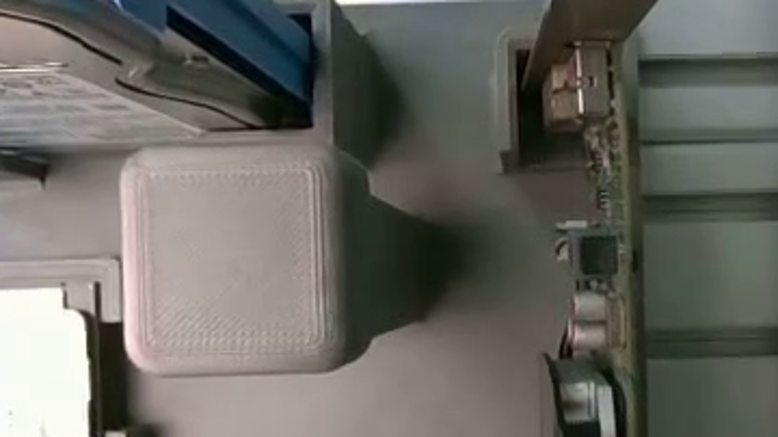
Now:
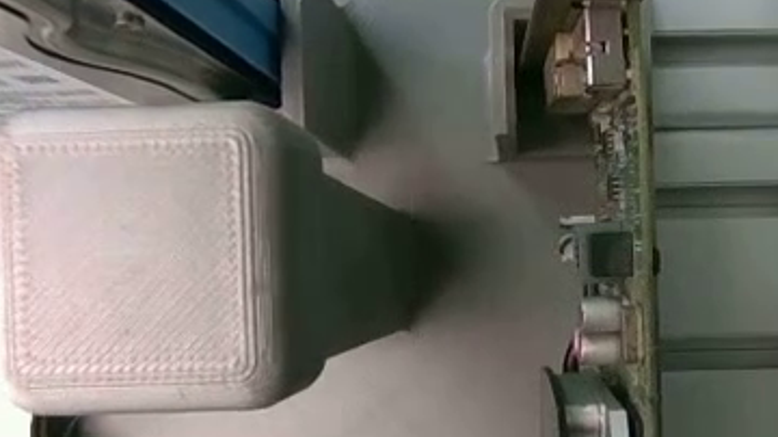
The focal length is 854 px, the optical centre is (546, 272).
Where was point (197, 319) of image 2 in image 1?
[282, 304]
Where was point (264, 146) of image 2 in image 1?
[331, 174]
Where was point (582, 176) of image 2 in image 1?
[576, 185]
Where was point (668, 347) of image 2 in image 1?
[652, 337]
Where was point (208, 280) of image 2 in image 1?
[290, 275]
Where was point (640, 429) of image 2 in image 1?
[624, 403]
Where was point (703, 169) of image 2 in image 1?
[684, 179]
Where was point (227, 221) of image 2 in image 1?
[304, 231]
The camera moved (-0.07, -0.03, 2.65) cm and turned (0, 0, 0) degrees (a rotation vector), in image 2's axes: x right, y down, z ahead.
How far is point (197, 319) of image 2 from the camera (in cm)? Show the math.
In image 1: (282, 304)
Lens distortion: small
With the camera's turn undone = (282, 304) rotated by (0, 0, 0) degrees = (282, 304)
Shift in x = 282 - 197 = 85 px
Pixels from centre = 282 - 546 = -264 px
Depth = (focal length * move right - pixels from centre * move ahead) / shift = (854 * (-0.07) - (-264) * 2.65) / 85 = (-59.78 - (-699.6)) / 85 = 639.82 / 85 = 7.5 cm
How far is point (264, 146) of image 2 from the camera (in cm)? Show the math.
In image 1: (331, 174)
Lens distortion: small
With the camera's turn undone = (331, 174) rotated by (0, 0, 0) degrees = (331, 174)
Shift in x = 331 - 264 = 67 px
Pixels from centre = 331 - 546 = -215 px
Depth = (focal length * move right - pixels from centre * move ahead) / shift = (854 * (-0.07) - (-215) * 2.65) / 67 = (-59.78 - (-569.75)) / 67 = 509.97 / 67 = 7.6 cm
